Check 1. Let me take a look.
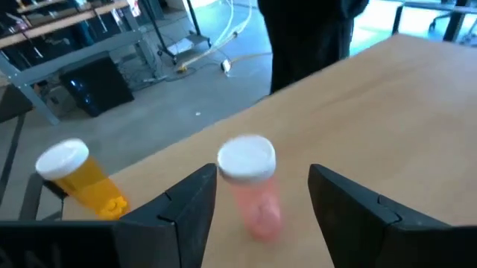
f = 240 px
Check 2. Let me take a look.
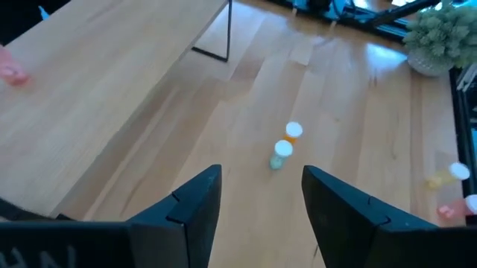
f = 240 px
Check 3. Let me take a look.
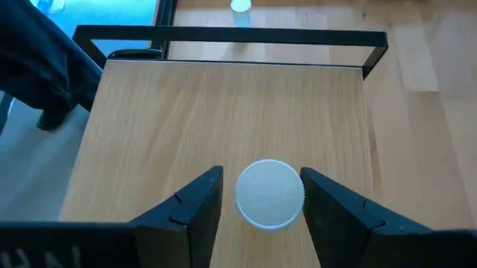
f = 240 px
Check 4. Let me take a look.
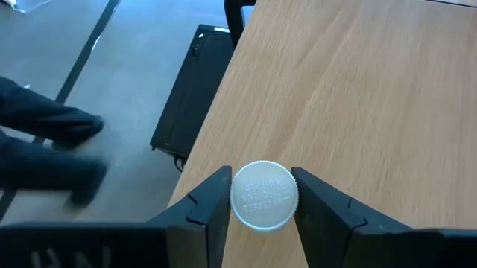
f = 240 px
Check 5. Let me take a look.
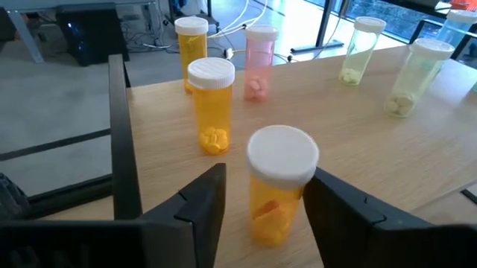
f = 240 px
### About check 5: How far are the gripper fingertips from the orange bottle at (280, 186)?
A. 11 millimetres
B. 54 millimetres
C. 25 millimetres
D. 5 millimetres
C

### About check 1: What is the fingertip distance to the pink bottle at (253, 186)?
7 millimetres

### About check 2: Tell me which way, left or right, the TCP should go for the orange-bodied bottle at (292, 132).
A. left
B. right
B

